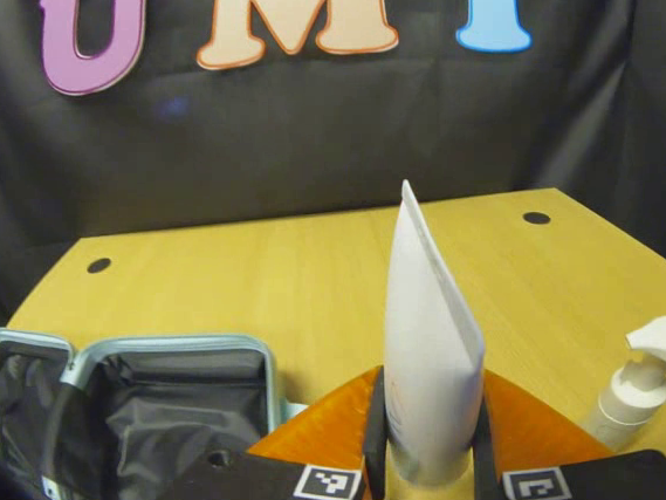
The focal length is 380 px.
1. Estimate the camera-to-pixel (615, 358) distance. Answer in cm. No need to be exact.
30
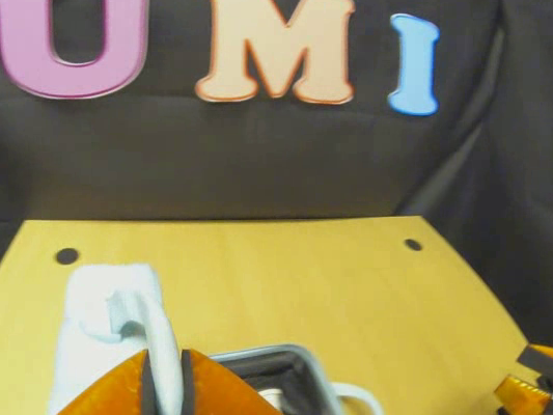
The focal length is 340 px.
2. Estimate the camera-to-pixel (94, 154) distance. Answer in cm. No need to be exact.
56
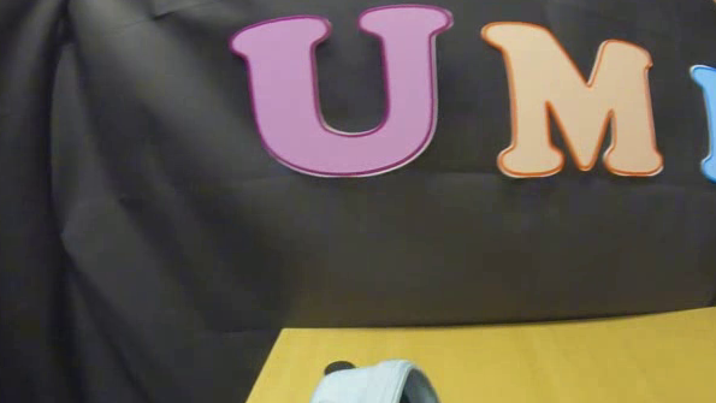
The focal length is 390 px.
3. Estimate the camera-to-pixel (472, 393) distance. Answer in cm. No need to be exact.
49
